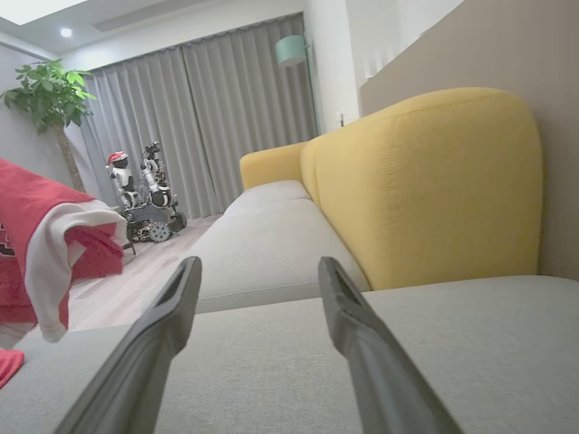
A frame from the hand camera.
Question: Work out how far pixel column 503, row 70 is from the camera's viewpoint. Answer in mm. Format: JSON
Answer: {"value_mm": 678}

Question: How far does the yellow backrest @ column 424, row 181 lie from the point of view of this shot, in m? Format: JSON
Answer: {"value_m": 0.571}

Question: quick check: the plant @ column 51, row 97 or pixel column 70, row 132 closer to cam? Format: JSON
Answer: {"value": "plant @ column 51, row 97"}

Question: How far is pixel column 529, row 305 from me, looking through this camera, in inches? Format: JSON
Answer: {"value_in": 15.9}

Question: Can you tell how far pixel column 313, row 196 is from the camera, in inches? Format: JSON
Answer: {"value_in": 73.5}

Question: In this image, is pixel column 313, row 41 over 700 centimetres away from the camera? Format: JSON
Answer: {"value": false}

